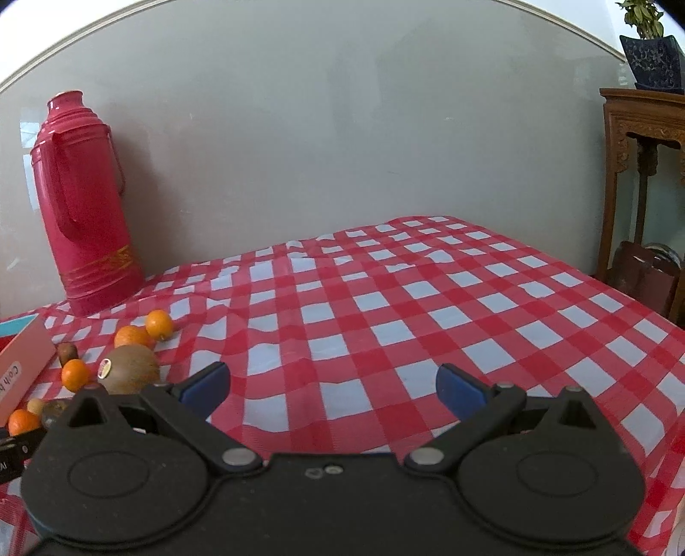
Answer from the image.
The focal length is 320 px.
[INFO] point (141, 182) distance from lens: 18.4 inches.
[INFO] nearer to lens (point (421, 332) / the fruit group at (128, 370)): The fruit group at (128, 370).
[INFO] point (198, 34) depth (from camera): 15.2 inches.
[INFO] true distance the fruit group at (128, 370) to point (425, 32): 27.8 inches.
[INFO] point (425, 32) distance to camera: 17.9 inches.
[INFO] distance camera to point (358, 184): 21.8 inches.
